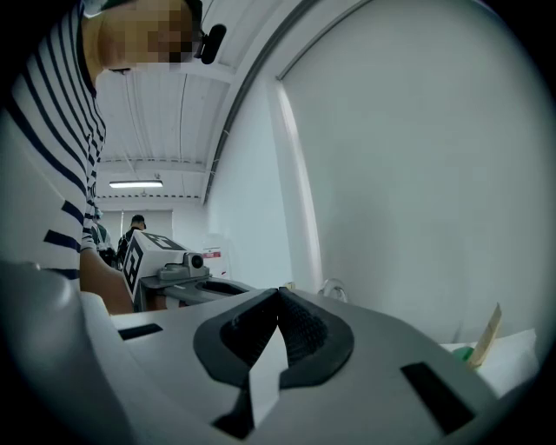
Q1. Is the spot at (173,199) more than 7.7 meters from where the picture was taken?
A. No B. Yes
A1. A

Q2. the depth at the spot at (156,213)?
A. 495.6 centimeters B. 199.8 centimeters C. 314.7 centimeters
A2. C

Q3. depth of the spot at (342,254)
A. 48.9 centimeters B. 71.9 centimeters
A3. A

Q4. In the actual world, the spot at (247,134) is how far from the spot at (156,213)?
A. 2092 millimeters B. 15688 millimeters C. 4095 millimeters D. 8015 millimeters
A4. C

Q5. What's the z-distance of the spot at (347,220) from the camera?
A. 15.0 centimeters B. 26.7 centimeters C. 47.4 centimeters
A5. C

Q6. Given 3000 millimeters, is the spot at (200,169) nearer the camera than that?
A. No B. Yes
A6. B

